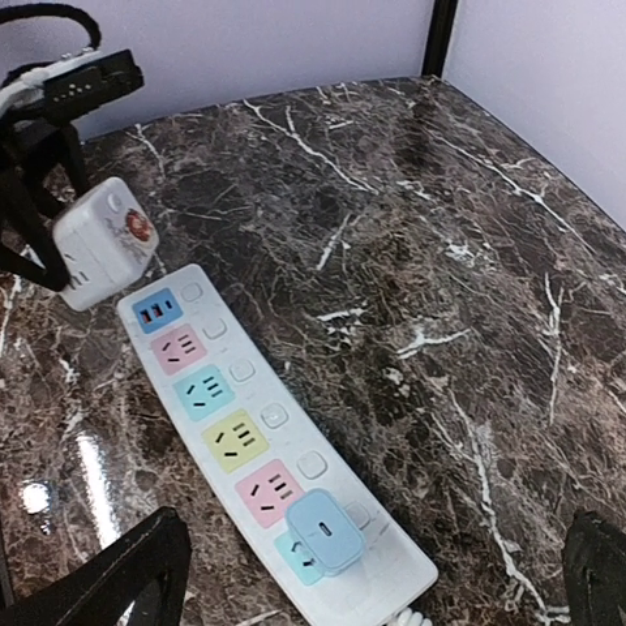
Between the blue charger and the white power strip at (262, 462), the end effector is closest to the blue charger.
